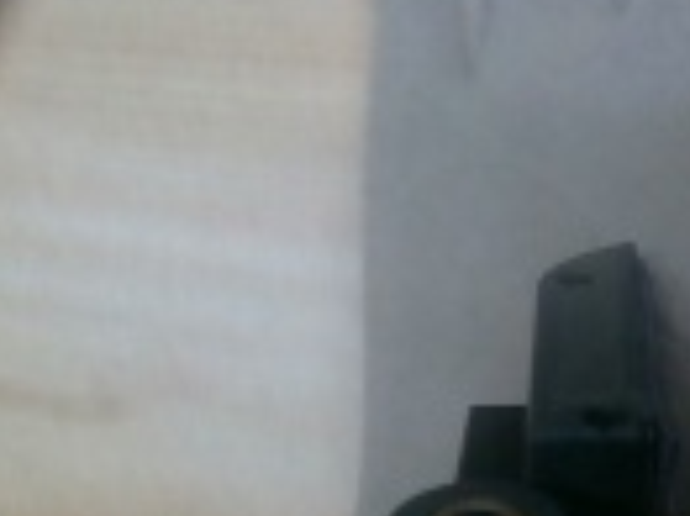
[INFO] which farther point column 360, row 292 vs point column 229, row 118: Point column 229, row 118
[INFO] point column 323, row 134 distance from lens: 6.6in
[INFO] estimated 3D distance, point column 323, row 134 to point column 229, row 118: 0.6in
[INFO] point column 476, row 276 depth estimate: 5.3in
